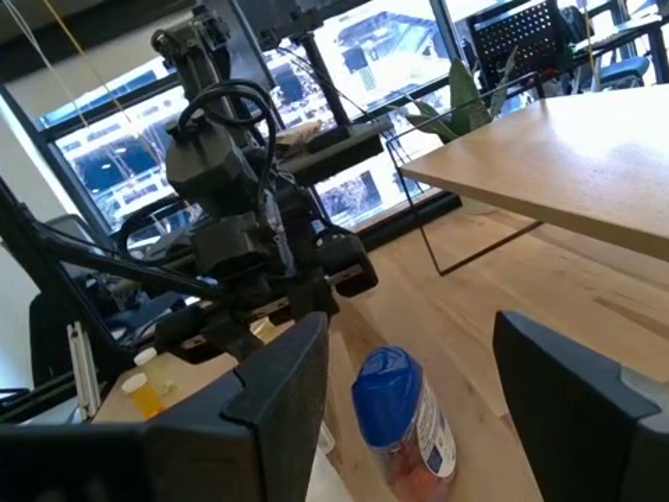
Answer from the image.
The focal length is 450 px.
Operator: Quick one: depth of the blue bottle @ <395, 420>?
Robot: around 0.25 metres
Operator: Between the point at <50, 89> and the point at <637, 152>, which is nearer the lens?
Robot: the point at <637, 152>
Operator: how far away is the point at <613, 74> from the camera in this shot
Robot: around 2.48 metres
